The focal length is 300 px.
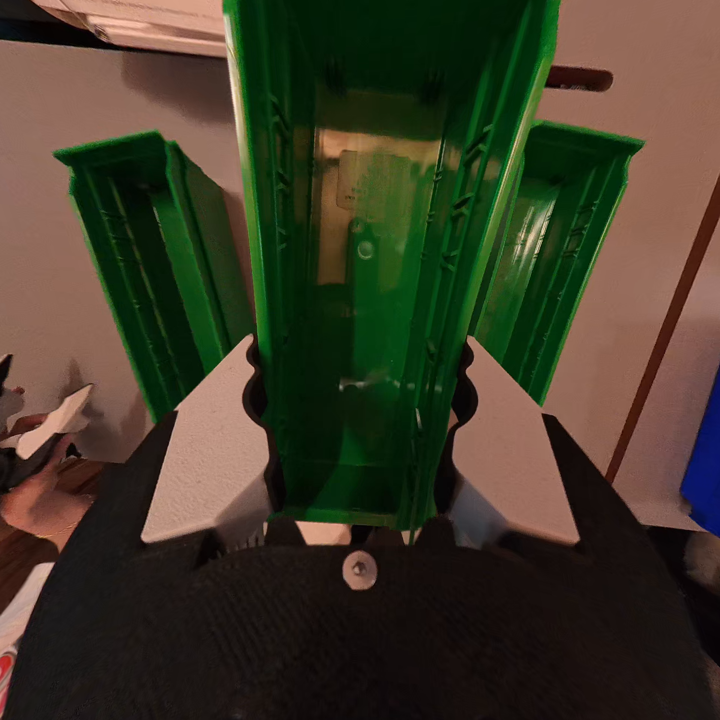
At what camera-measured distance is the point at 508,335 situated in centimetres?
42.2

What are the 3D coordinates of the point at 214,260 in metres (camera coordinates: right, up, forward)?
(-0.162, 0.111, 0.337)

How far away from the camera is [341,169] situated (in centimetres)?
18.0

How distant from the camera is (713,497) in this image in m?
0.431

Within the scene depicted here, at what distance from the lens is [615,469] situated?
47.6 centimetres

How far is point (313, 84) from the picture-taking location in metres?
0.162

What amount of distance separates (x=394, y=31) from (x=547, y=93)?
33.5cm

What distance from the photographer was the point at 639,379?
0.435 m

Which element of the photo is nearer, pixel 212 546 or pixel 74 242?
pixel 212 546

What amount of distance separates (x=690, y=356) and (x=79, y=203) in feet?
2.490

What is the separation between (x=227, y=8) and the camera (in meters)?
0.094

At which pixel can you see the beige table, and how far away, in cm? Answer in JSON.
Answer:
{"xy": [35, 233], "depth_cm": 42.2}

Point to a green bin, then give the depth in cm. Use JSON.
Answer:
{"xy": [374, 253], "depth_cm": 19.3}

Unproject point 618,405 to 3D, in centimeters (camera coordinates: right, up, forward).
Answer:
(38.2, -6.7, 44.7)

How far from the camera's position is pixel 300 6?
12.5 centimetres

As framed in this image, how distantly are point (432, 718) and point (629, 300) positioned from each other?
0.525 metres

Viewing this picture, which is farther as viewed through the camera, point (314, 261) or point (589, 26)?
point (589, 26)

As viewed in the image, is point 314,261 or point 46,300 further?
point 46,300

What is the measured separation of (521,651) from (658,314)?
1.771ft
